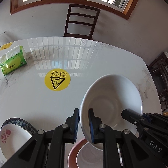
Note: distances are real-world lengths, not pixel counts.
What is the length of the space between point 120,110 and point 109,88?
5.9cm

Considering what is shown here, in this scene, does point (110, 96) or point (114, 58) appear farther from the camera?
point (114, 58)

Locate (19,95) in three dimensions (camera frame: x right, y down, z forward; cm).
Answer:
(-23.7, 3.7, 21.9)

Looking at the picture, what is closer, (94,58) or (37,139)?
(37,139)

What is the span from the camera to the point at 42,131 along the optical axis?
0.06m

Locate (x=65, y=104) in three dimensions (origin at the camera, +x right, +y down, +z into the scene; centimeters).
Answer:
(-6.0, 6.8, 24.8)

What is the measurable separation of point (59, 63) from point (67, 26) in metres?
0.72

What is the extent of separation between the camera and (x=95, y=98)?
143 millimetres

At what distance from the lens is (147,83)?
16.72 inches

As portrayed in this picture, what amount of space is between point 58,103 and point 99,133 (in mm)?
204

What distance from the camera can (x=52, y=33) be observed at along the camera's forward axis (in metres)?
0.85

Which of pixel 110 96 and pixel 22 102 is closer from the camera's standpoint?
pixel 110 96

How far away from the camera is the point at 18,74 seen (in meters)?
0.25

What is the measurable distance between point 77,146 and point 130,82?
0.17m

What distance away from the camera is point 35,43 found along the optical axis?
1.195ft

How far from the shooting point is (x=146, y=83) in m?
0.42

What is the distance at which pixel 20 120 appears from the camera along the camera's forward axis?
0.16 meters
